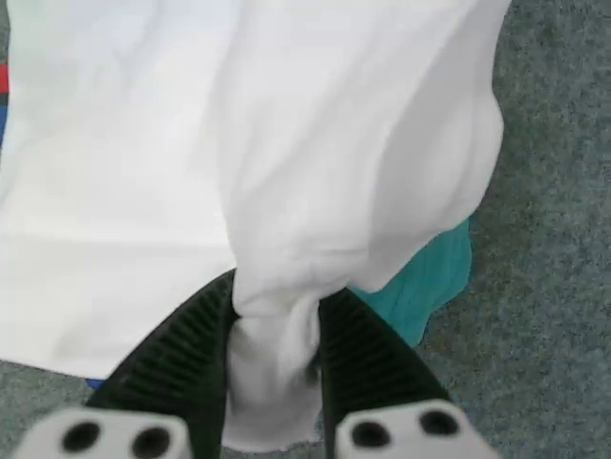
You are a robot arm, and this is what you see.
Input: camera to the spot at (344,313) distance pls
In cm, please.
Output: 11.0 cm.
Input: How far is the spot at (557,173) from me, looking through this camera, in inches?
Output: 9.8 in.
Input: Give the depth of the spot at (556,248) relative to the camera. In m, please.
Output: 0.255 m.
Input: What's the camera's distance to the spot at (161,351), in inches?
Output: 3.7 in.
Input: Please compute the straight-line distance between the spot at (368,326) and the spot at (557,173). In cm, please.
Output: 20.0 cm.
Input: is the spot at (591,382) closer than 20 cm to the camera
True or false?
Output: False.
